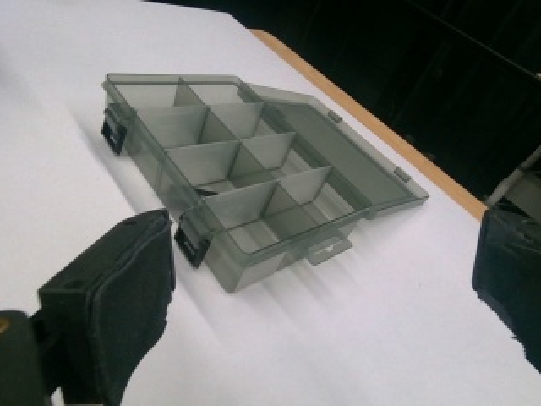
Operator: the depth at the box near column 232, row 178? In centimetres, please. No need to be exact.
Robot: 31cm
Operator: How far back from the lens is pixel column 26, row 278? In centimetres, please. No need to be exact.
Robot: 20cm
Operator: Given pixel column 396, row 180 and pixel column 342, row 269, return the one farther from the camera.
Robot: pixel column 396, row 180
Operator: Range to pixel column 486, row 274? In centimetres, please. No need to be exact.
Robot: 9cm
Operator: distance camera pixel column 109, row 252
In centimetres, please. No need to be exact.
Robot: 7cm
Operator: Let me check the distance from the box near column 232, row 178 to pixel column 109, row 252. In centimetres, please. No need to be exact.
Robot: 24cm
